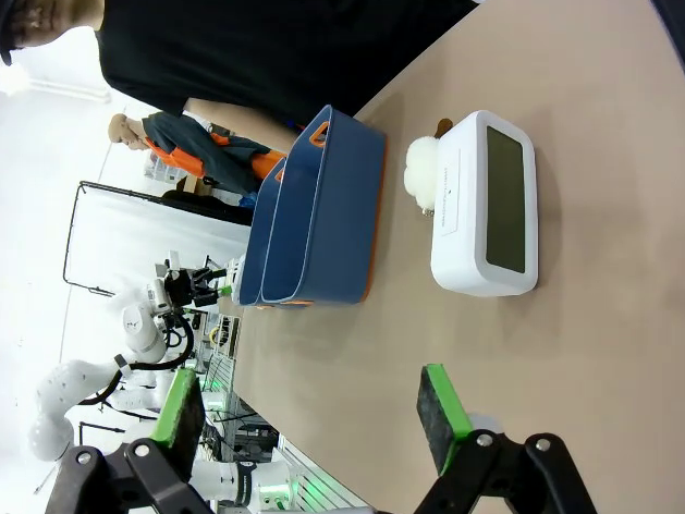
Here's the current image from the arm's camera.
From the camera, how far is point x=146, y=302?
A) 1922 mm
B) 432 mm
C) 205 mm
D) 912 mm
D
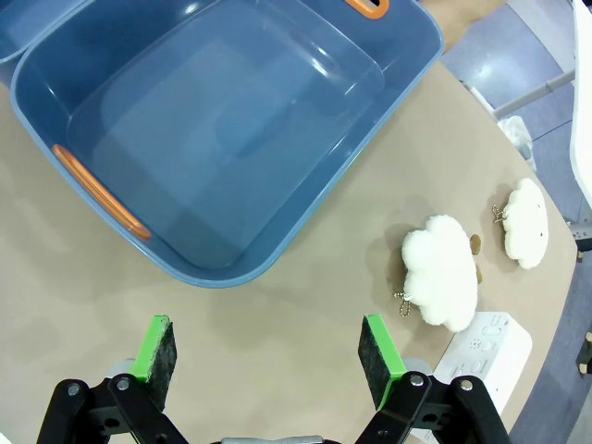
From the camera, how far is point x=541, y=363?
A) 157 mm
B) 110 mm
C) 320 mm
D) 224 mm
C
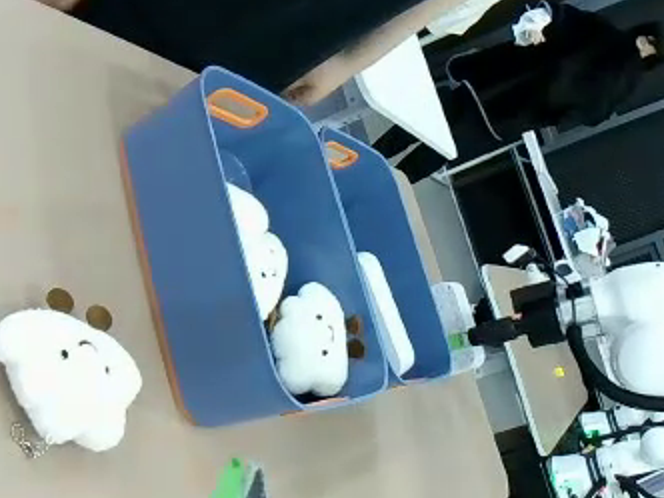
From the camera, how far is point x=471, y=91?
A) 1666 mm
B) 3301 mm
B
